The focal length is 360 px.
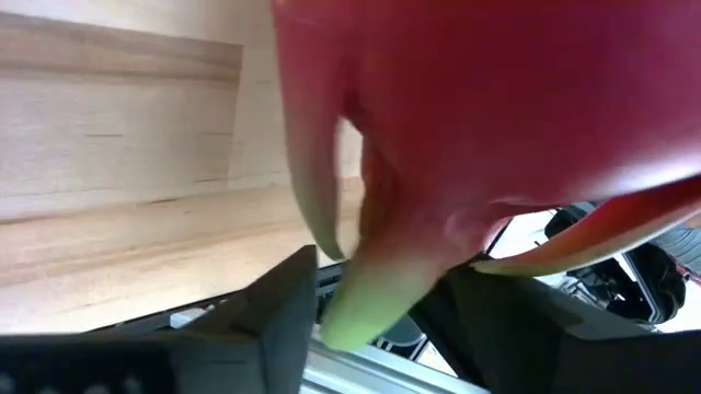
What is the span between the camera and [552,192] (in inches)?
2.48

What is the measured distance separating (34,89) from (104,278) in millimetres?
63

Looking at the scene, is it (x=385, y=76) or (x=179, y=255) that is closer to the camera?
(x=385, y=76)

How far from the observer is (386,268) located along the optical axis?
8.4cm

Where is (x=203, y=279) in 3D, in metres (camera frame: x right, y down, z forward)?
(-0.061, 0.033, 0.139)

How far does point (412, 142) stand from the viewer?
6.5 cm

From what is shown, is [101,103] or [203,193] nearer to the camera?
[101,103]

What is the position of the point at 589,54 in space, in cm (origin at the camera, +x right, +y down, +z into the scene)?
(3.3, -2.0, 5.0)

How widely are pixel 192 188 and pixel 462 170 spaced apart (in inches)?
3.41

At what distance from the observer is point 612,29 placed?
0.048m

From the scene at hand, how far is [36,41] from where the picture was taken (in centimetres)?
7.2

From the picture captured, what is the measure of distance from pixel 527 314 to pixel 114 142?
10.6 cm

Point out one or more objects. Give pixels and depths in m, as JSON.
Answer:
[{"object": "pink dragon fruit", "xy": [494, 99], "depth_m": 0.057}]

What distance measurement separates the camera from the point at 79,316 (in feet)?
0.382

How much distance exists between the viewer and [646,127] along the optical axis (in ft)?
0.175

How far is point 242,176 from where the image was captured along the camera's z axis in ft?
0.398
